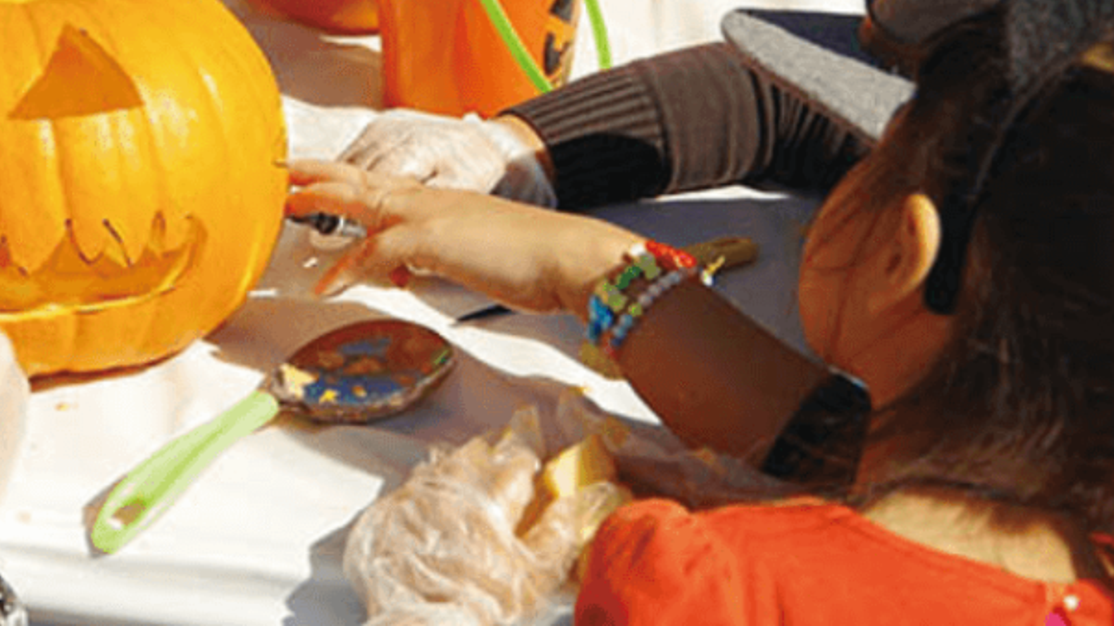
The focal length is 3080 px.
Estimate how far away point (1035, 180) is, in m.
1.465
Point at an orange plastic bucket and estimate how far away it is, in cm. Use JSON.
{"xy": [445, 0], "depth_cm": 198.3}
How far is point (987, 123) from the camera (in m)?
1.483
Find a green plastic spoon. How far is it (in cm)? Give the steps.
Position in the image: (297, 384)
Edge pixels: (91, 525), (432, 330)
Size in the image = √((432 - 91)² + (525 - 330)²) = 393 px
Physical size ≈ 21.8 cm
Depth = focal length × physical size / size in the image = 3080 × 21.8 / 393 = 170.8 cm
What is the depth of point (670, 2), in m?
2.238
